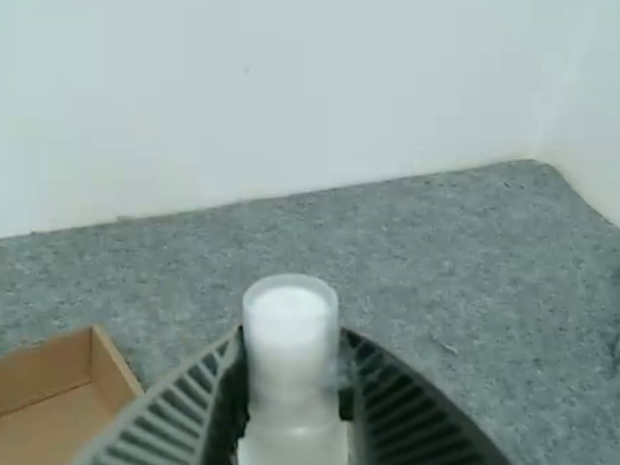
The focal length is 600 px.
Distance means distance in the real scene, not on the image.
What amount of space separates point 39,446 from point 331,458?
0.243 metres

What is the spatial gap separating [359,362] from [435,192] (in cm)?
48.6

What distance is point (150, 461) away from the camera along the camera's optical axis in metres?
0.089

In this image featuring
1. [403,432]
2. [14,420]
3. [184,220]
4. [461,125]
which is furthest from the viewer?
[461,125]

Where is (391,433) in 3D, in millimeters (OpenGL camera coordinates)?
(13, -32, -95)

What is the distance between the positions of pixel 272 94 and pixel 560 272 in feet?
0.974

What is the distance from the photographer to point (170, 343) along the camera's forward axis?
1.242 feet

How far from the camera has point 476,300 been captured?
0.473 m

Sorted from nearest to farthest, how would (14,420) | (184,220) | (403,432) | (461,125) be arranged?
(403,432) < (14,420) < (184,220) < (461,125)

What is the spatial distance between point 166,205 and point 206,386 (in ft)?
1.478

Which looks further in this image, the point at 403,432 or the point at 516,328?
the point at 516,328

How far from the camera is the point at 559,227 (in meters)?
0.588

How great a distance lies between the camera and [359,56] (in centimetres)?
51.9

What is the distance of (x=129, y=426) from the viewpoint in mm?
95

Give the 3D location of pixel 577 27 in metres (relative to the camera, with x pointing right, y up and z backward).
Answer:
(0.269, 0.206, -0.612)

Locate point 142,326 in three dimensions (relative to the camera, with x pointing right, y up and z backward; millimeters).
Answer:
(-107, -60, -387)

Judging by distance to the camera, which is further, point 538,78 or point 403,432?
point 538,78

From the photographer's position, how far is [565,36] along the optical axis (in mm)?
615

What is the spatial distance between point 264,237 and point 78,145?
0.515 ft

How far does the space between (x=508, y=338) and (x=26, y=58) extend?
39.1cm

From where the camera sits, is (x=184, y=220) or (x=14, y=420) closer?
(x=14, y=420)

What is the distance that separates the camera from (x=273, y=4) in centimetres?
45.3

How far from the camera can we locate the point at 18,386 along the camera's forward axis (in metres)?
0.339
